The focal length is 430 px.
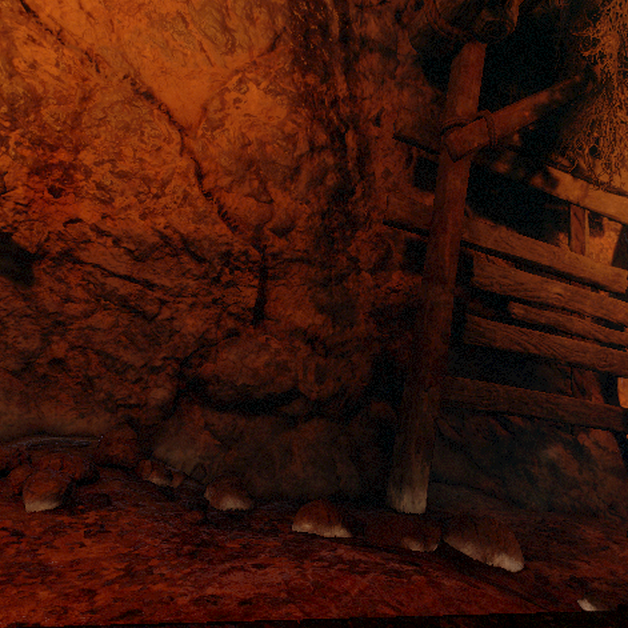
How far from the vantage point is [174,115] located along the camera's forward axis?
11.1 ft

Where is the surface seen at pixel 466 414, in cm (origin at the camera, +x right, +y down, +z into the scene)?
(150, 99, 407)

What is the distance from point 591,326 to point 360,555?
134 inches

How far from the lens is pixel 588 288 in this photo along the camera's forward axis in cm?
403

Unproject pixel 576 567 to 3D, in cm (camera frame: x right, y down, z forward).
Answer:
(160, 154, 244)

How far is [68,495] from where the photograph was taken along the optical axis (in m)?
2.03

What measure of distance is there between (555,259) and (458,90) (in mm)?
1698

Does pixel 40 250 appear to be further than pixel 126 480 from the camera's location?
Yes

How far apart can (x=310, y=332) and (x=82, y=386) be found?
1711mm

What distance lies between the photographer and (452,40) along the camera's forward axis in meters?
3.43

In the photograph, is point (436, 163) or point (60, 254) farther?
point (436, 163)

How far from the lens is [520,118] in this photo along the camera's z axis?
3.36m

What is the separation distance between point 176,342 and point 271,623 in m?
2.60

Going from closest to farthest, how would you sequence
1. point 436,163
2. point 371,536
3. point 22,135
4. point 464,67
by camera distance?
point 371,536 < point 22,135 < point 464,67 < point 436,163

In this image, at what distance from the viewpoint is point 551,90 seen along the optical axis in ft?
11.4

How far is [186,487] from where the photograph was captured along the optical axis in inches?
112

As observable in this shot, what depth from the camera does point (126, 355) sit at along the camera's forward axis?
326 centimetres

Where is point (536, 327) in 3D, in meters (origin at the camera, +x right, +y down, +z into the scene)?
(2.23, 0.14, 4.16)

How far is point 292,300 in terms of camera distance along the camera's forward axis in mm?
3482

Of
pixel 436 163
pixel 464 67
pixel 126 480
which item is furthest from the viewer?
pixel 436 163

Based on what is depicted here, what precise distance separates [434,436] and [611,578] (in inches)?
50.4

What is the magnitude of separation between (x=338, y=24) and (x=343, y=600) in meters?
4.23
